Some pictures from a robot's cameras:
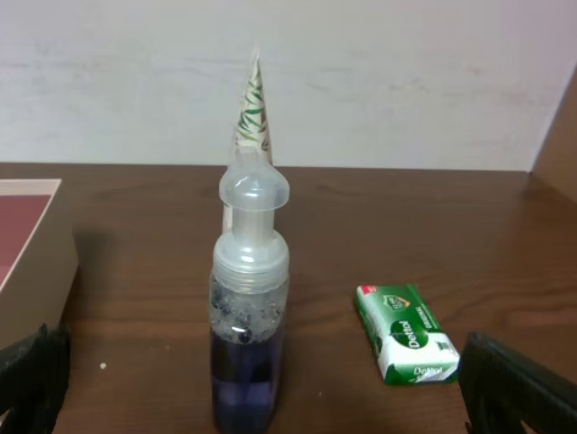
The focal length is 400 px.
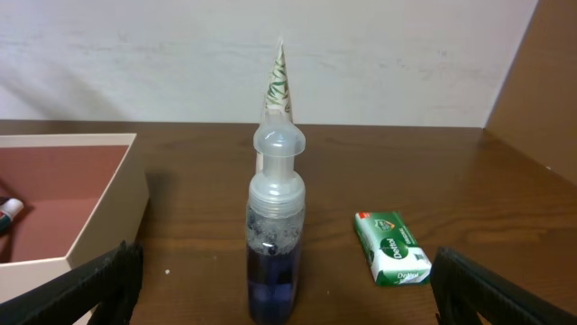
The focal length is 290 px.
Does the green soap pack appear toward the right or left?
Right.
